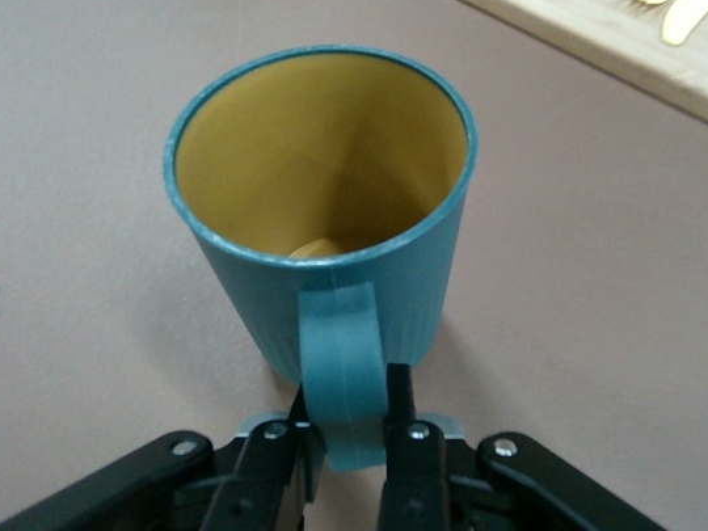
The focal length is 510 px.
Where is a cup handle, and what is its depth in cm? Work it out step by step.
Location: (344, 369)
Edge pixels: (302, 384), (385, 373)
Span in the image = sqrt((385 - 302)**2 + (384 - 373)**2) = 84 px
Real span ~ 1.9 cm
Depth = focal length * real span / span in the image = 510 * 1.9 / 84 = 11.5 cm
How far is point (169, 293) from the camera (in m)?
0.225
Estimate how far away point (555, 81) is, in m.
0.331
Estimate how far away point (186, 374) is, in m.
0.202
